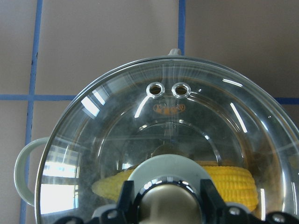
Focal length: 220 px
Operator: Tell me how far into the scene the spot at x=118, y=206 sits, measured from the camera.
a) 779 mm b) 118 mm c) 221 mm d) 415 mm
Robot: b
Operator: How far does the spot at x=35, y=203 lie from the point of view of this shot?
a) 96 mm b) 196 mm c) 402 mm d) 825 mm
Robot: b
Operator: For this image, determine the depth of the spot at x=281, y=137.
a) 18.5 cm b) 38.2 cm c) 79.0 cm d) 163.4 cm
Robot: a
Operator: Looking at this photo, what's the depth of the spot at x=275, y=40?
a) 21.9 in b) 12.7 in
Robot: b
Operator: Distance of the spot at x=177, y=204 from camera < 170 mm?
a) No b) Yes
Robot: b
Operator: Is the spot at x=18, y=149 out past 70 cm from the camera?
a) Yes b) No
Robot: b
